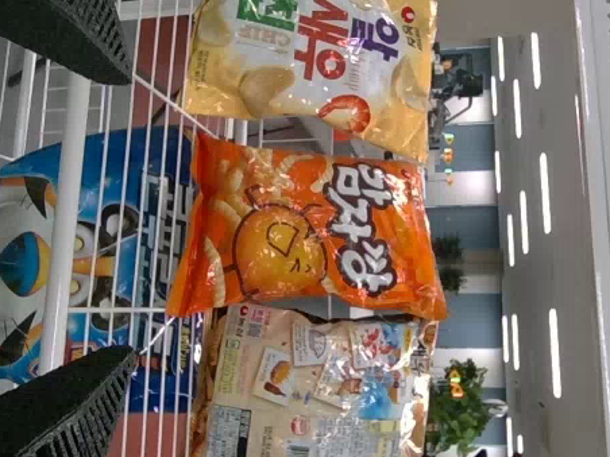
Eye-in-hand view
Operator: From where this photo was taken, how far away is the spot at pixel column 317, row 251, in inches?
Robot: 17.1in.
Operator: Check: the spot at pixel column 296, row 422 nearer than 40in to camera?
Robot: Yes.
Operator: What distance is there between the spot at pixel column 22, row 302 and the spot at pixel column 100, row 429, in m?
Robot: 0.399m.
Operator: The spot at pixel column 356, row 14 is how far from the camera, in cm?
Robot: 48.1cm.
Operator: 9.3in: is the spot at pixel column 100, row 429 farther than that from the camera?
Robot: No.
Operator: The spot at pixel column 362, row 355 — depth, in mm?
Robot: 442mm.
